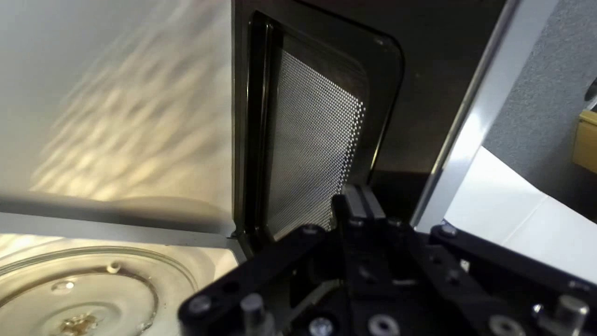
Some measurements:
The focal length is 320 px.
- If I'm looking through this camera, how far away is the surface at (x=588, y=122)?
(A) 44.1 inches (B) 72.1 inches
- B
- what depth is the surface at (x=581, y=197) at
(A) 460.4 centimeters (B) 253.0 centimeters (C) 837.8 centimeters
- B
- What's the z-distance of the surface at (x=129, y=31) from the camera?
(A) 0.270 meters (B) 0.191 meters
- A
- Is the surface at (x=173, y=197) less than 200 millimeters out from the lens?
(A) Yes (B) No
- B
